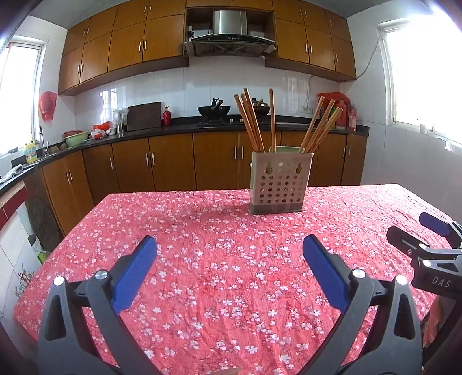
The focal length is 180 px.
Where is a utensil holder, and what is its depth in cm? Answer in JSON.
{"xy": [279, 176], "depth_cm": 37.3}
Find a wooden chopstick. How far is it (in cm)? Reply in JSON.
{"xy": [305, 141], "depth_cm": 35.7}
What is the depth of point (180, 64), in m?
1.504
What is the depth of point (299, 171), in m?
0.373
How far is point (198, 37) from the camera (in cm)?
115.3
